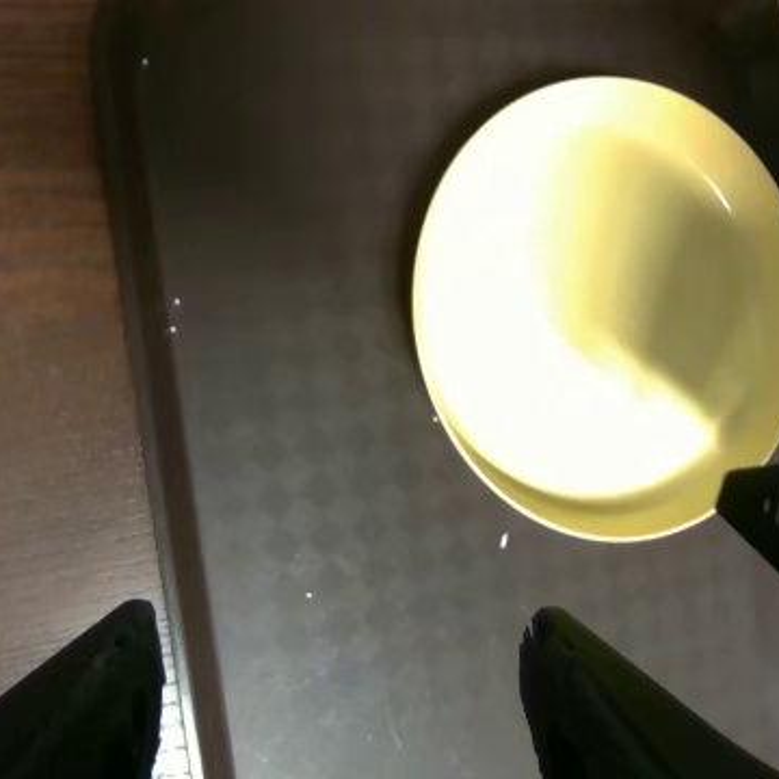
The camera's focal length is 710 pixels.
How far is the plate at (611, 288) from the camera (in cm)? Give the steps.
Actual size ≈ 19.0 cm
Opposite edges: (612, 78), (612, 539)
Size in the image = 539 - 78 = 461 px
Distance from the camera = focal length · actual size / size in the image = 710 · 19.0 / 461 = 29.3 cm
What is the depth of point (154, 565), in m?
0.25
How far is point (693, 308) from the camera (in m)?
0.31
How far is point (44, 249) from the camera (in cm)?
24.2
